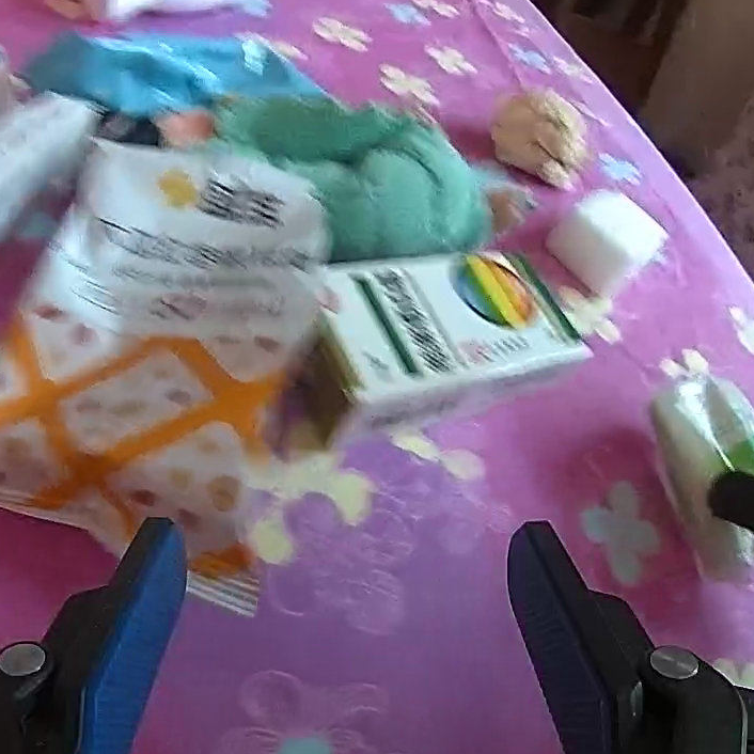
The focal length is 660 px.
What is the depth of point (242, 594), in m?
0.166
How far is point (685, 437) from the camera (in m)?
0.215
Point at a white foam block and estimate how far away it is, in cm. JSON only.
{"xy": [607, 239], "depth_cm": 28.5}
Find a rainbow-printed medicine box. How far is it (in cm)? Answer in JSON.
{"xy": [422, 341], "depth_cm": 20.4}
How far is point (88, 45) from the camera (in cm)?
18.7
